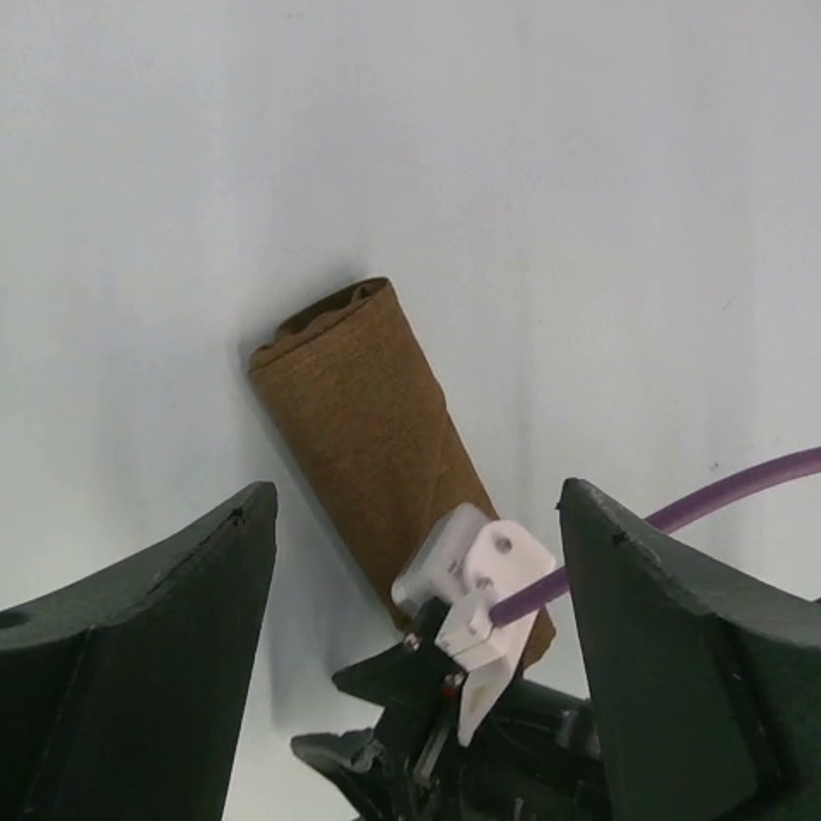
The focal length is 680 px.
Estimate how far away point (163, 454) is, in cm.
30.5
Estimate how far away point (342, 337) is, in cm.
32.0
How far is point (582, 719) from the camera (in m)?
0.252
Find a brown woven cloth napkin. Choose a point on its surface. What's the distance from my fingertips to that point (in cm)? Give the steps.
Where the fingertips would meet: at (412, 489), depth ~ 14.9 cm
Brown woven cloth napkin: at (348, 389), depth ~ 33.2 cm
Ahead = object depth - fingertip depth = 33.2 - 14.9 = 18.3 cm
Right of the fingertips ~ -3.4 cm
Down from the fingertips ~ -2.8 cm
Straight-line distance = sqrt(ahead**2 + right**2 + down**2) = sqrt(18.3**2 + (-3.4)**2 + (-2.8)**2) = 18.8 cm
